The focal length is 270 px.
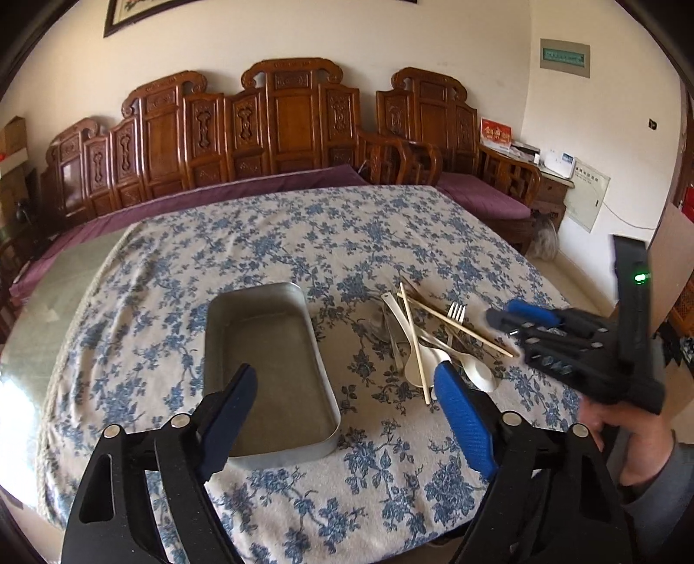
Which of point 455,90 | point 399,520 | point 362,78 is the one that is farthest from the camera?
point 455,90

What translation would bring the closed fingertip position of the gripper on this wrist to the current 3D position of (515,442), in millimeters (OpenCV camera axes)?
(53, 11, -69)

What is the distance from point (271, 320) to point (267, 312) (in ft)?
0.044

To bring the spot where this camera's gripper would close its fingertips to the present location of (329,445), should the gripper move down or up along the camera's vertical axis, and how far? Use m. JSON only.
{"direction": "down", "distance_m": 0.096}

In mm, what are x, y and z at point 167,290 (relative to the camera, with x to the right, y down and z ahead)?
(-314, -8, 392)

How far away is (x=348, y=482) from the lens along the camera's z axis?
207 mm

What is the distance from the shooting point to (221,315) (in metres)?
0.322

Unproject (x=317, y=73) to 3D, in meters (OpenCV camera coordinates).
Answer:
(-0.151, -1.144, 1.015)

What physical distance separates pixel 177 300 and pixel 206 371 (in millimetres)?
208

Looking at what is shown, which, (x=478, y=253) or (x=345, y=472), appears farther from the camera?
(x=478, y=253)

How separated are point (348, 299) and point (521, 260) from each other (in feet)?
1.392

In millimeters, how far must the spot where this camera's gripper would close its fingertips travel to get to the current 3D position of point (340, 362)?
189

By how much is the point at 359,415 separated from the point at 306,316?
0.471ft

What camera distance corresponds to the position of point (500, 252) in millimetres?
533

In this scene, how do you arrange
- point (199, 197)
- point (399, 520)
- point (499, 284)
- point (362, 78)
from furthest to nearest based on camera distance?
1. point (362, 78)
2. point (199, 197)
3. point (499, 284)
4. point (399, 520)

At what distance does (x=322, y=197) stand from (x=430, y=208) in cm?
29.5

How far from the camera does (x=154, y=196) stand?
1076 mm

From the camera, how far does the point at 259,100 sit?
3.348ft

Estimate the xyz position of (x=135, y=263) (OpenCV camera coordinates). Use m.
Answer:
(-0.470, -0.072, 0.455)

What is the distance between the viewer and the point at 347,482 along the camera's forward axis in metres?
0.207

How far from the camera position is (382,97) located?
115.8 centimetres

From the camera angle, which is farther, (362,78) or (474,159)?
(474,159)

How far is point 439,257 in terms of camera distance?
49.3 centimetres

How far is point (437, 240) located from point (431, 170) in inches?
19.72

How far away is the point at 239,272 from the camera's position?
436 millimetres

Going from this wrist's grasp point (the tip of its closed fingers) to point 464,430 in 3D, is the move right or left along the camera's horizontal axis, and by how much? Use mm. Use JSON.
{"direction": "right", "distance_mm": 43}

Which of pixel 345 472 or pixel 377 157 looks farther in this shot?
pixel 377 157
